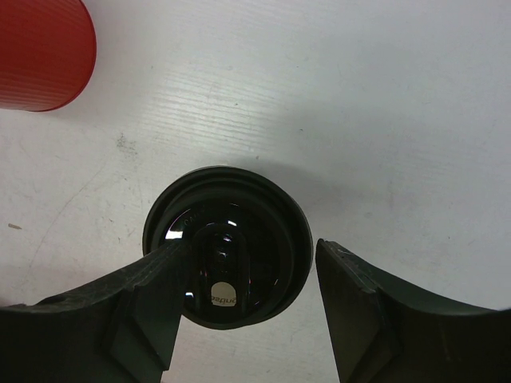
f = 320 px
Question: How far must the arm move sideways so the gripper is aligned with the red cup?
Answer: Should be 12.7 centimetres to the left.

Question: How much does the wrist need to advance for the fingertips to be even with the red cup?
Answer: About 11.8 centimetres along the axis.

